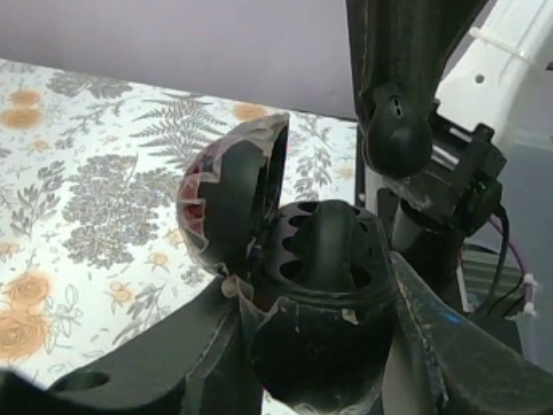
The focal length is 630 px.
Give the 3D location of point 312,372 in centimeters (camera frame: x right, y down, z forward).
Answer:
(0.6, 2.7, 10.3)

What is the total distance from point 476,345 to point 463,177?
0.370 m

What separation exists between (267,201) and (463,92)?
366 millimetres

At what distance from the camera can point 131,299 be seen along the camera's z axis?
48.6 centimetres

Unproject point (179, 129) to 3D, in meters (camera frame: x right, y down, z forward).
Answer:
(-0.102, -0.083, 0.675)

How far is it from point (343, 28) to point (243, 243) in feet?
2.156

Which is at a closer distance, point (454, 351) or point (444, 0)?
point (454, 351)

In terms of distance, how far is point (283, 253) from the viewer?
0.114 meters

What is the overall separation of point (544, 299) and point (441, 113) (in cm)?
21.2

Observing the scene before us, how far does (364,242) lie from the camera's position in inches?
4.71

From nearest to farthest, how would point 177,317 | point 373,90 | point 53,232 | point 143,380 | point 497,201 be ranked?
point 143,380, point 177,317, point 373,90, point 497,201, point 53,232

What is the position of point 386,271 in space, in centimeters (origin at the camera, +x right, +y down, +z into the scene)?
(2.0, 1.2, 11.6)

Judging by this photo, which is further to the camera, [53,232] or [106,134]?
[106,134]

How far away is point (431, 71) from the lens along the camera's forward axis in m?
0.163

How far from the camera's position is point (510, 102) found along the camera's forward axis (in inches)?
17.07

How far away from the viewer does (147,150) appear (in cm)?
63.8

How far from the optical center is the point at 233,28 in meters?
0.733

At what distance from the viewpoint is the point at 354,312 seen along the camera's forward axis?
0.336 ft

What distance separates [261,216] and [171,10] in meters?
0.668

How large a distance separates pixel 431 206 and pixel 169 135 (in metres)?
0.313

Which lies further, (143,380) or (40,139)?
(40,139)

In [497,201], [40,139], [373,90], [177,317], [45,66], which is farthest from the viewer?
[45,66]

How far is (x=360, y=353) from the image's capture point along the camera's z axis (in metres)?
0.086
